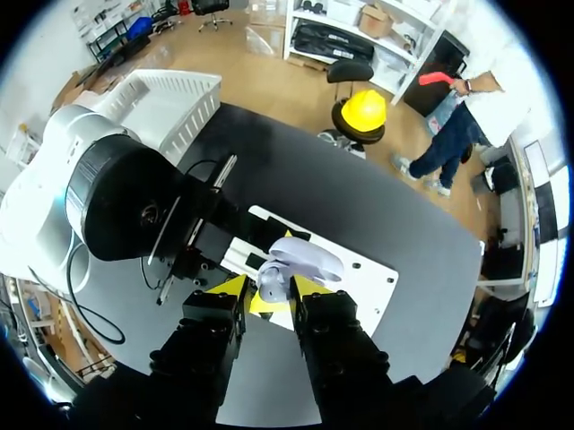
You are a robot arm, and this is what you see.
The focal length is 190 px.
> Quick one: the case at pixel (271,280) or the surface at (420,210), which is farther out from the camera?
the surface at (420,210)
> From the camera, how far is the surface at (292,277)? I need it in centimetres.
Estimated at 10.1cm.
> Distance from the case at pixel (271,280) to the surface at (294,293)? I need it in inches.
About 0.7in.
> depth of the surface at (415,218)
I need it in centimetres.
I'd estimate 32.0cm.
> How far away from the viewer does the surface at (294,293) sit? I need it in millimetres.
Somewhere near 94mm.
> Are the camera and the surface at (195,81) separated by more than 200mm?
Yes.
